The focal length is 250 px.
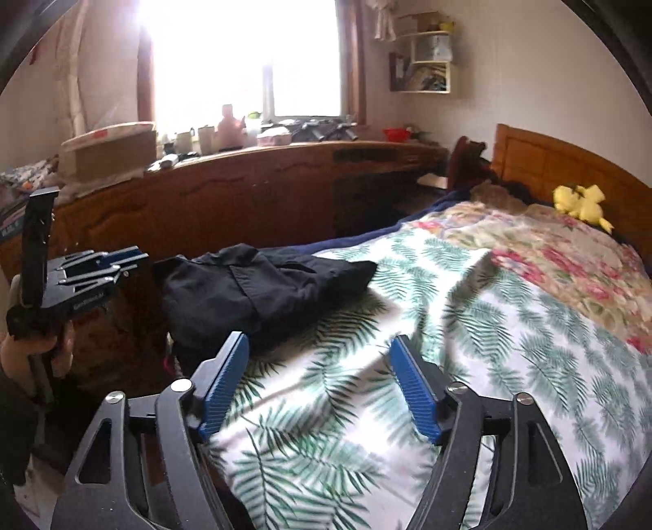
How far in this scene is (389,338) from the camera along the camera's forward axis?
352 mm

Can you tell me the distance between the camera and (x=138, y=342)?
2.145 ft

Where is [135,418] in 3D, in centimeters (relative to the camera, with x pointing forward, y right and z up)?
(5.9, -6.5, -5.2)

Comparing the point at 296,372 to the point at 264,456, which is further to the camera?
the point at 296,372

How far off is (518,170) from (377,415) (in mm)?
1831

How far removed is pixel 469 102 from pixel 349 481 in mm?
2221

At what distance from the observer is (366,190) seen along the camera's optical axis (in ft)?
4.430

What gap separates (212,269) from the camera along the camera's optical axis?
41.5 cm

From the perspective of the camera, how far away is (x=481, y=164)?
1.285 metres

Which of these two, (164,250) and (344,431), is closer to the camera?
(344,431)

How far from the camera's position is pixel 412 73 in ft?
4.715

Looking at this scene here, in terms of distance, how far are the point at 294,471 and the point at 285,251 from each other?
484 mm

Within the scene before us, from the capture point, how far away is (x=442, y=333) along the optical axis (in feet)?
1.161

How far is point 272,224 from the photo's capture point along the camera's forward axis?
1.084m

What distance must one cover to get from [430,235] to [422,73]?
64.66 inches

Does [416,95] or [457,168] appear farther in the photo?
[416,95]

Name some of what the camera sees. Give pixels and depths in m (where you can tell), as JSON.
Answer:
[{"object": "palm-leaf bedspread", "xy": [469, 326], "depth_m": 0.383}, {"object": "floral quilt", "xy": [571, 261]}, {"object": "black garment", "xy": [261, 290], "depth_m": 0.392}, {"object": "long wooden cabinet", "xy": [245, 200], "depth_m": 0.954}, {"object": "yellow plush toy", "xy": [583, 202]}, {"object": "wooden headboard", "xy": [562, 167]}]

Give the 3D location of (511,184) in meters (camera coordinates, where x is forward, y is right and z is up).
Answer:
(1.202, 1.250, 0.565)
